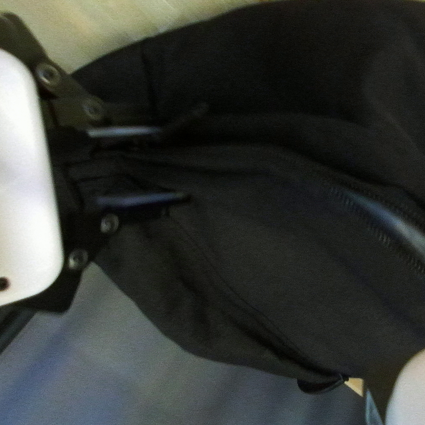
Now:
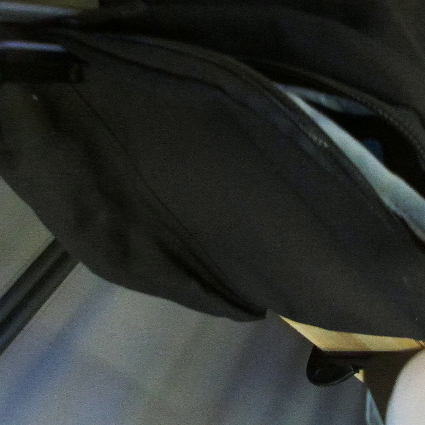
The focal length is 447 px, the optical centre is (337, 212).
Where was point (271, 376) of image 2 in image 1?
[263, 384]
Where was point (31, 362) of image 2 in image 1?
[23, 370]
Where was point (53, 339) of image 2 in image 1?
[45, 347]
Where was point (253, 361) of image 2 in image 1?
[245, 369]
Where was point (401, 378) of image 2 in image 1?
on the gripper
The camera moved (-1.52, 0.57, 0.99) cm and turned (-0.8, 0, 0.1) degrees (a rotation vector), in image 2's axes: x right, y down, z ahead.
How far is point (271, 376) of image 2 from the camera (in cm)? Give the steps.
Same point in image 1: (263, 384)
Lens distortion: small
With the camera's turn undone = (263, 384) rotated by (0.8, 0, -0.1) degrees = (264, 377)
Shift in x = 264 − 271 = -7 px, too small to triangulate
Depth ≈ 80.2 cm
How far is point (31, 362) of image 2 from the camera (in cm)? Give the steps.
Same point in image 1: (23, 370)
Lens distortion: small
With the camera's turn undone = (23, 370) rotated by (0.8, 0, -0.1) degrees = (25, 364)
Shift in x = 25 − 31 = -6 px, too small to triangulate
Depth ≈ 56.7 cm
